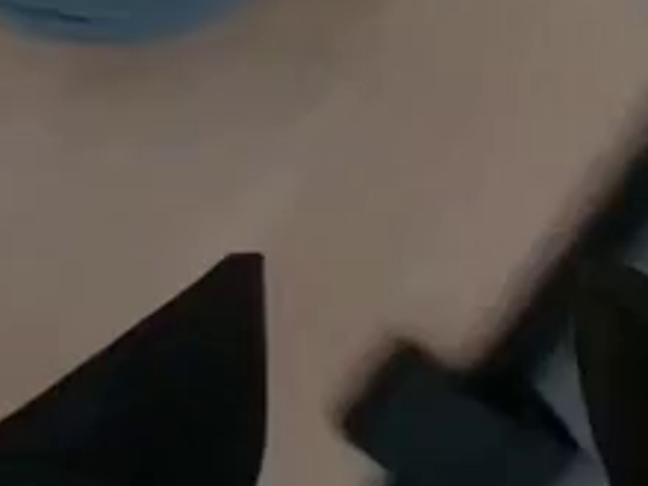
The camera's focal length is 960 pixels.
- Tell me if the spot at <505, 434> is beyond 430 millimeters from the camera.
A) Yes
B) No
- B
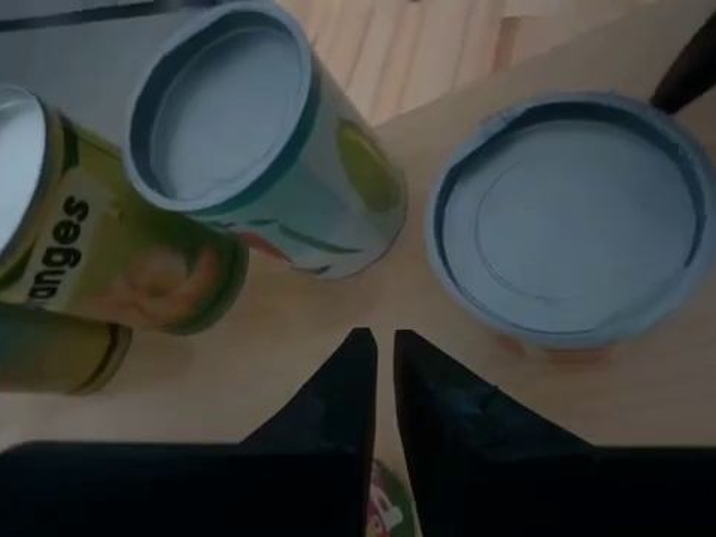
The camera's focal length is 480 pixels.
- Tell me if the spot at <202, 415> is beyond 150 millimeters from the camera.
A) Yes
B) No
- A
